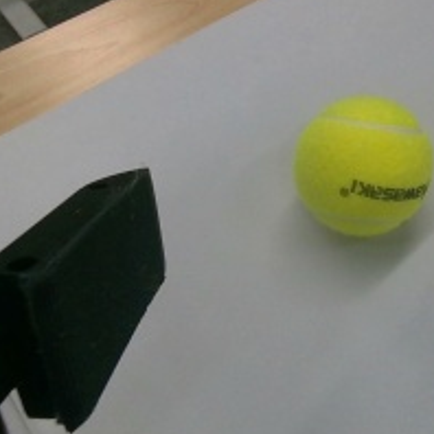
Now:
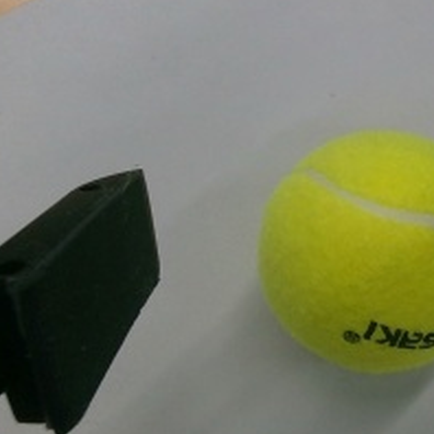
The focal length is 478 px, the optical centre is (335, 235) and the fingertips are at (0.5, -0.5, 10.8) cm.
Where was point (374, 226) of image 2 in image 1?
[353, 131]
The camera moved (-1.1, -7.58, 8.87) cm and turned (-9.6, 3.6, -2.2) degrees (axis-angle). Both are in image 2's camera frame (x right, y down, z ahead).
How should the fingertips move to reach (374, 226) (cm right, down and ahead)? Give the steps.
Match in image 1: (353, 131)
Lens distortion: small
Corrected for the turn = (353, 131) rotated by (9.6, -3.6, 2.2) degrees = (329, 43)
Disparity in y = 43 - 226 = -183 px
Pixels from centre = 43 - 235 = -192 px
Depth = (focal length * move down - pixels from centre * move ahead) / disparity = (478 * (-7.58) - (-192) * 8.87) / (-183) = (-3623.24 - (-1703.04)) / (-183) = -1920.2 / (-183) = 10.5 cm
Right of the camera = (x - centre x) * depth / focal length = (374 - 335) * 10.5 / 478 = 0.9 cm
Down from the camera = (y - centre y) * depth / focal length = (226 - 235) * 10.5 / 478 = -0.2 cm
From the fingertips = (right, down, depth) - fingertips = (0.9, -0.2, 10.5) - (0.5, -0.5, 10.8) = (0.4, 0.3, -0.3) cm
Between the fingers? yes
